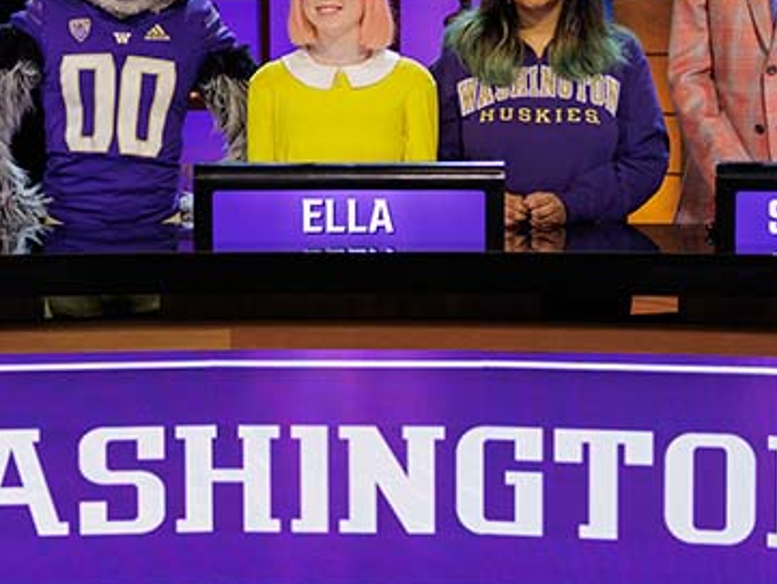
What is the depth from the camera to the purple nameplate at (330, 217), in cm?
254.5
